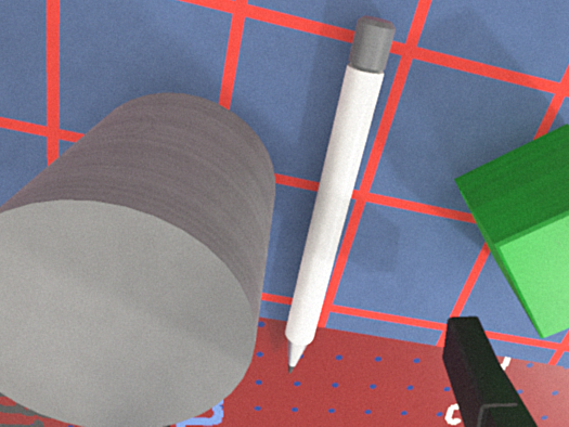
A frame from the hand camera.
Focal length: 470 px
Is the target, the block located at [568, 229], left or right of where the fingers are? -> Right, I think.
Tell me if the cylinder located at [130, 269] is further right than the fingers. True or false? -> False
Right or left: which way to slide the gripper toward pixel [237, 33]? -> left
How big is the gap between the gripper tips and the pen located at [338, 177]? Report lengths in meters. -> Around 0.04 meters to the pen located at [338, 177].
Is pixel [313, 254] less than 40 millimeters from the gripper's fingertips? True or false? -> True
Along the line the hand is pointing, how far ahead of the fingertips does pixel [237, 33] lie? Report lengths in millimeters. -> Roughly 18 millimeters.
